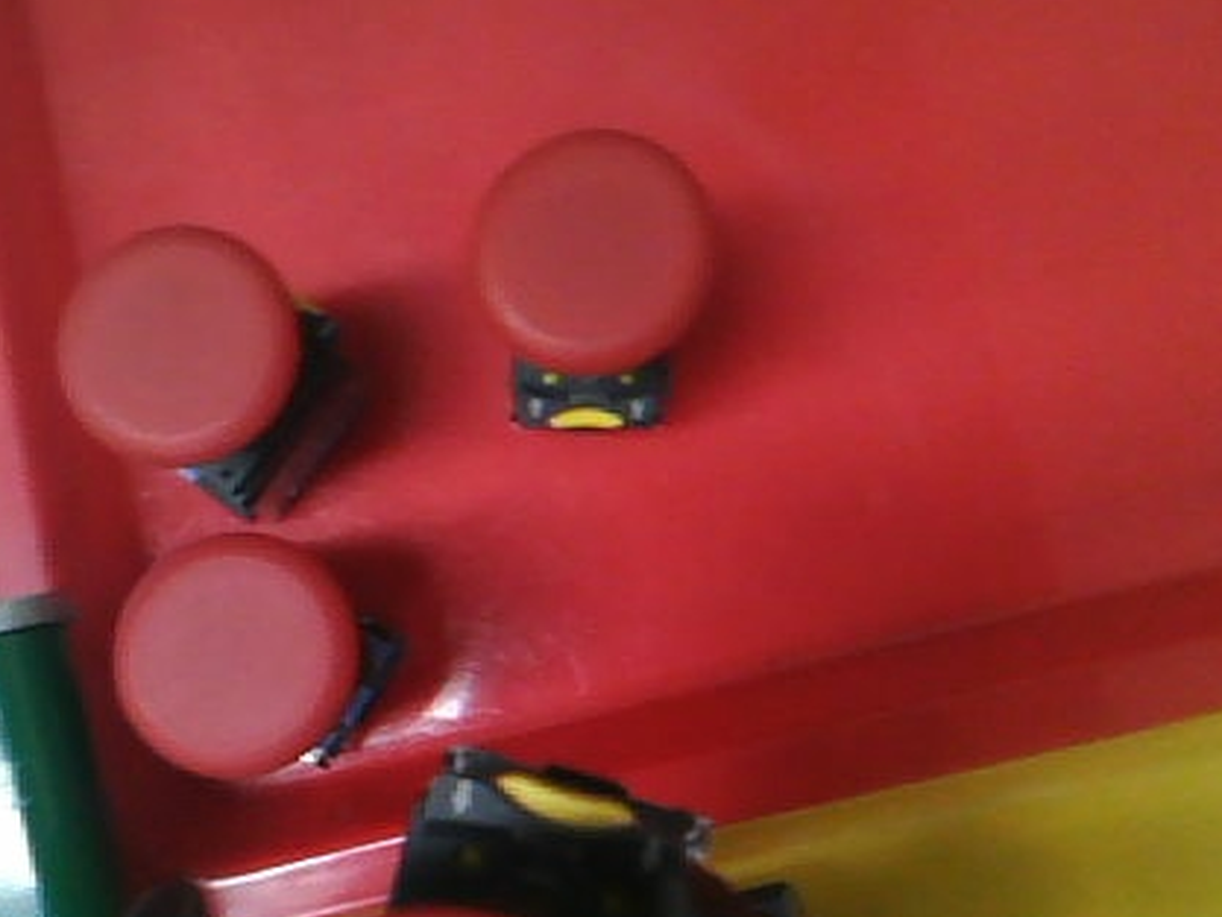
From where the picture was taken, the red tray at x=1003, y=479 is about 28.6 centimeters away.
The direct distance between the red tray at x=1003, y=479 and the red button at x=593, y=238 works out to 11.2 centimeters.
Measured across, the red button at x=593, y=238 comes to 3.6 centimeters.
